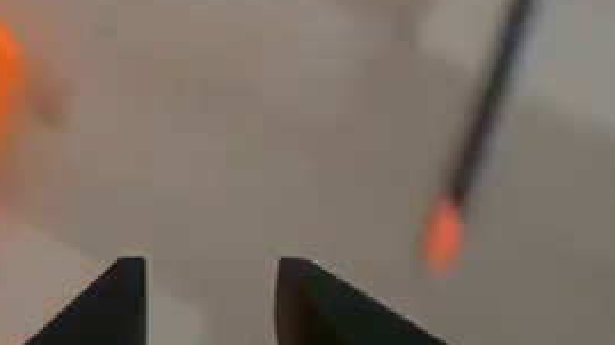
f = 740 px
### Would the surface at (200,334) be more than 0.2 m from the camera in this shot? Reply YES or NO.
YES

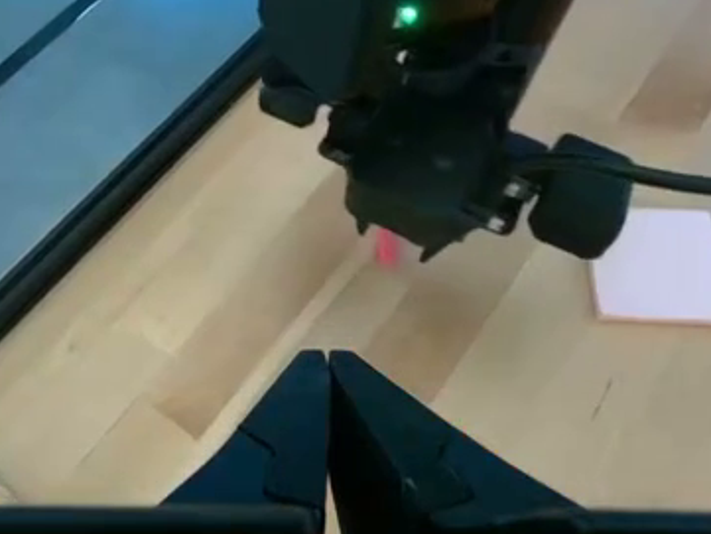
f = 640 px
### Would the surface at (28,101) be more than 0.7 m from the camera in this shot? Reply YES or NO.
YES

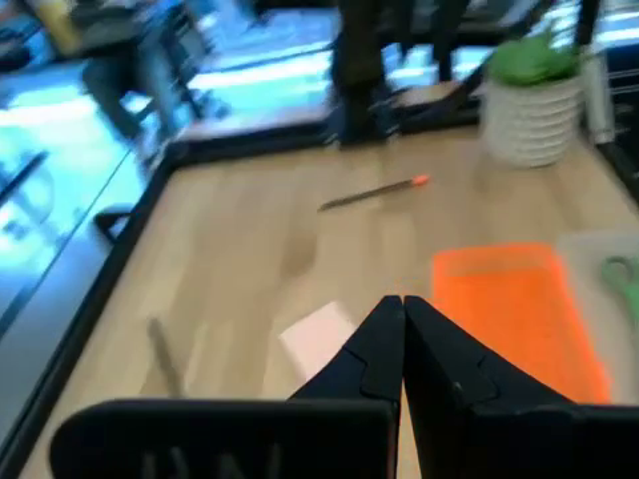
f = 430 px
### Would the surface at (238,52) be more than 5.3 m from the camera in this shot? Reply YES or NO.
NO

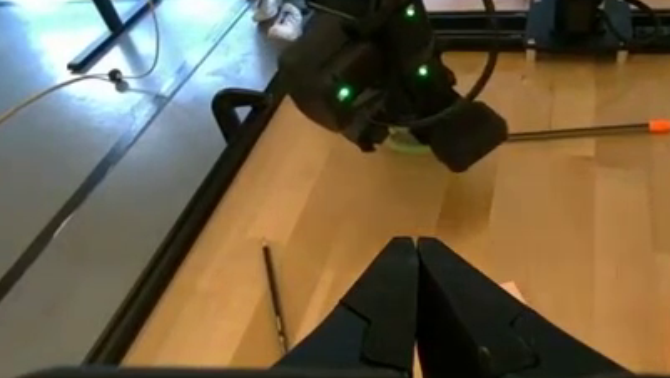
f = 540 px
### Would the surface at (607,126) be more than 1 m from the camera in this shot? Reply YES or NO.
NO

